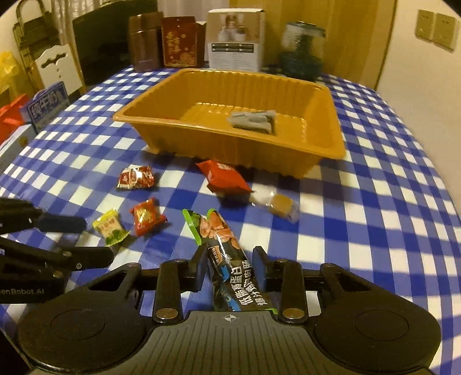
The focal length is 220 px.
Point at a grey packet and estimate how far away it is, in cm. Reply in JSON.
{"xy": [253, 120], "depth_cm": 19.3}
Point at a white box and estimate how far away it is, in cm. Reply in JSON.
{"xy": [235, 40], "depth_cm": 42.7}
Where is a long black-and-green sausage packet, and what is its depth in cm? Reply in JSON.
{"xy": [228, 251], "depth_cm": 13.3}
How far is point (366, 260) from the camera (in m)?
0.177
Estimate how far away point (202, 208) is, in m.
0.219
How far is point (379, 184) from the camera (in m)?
0.248
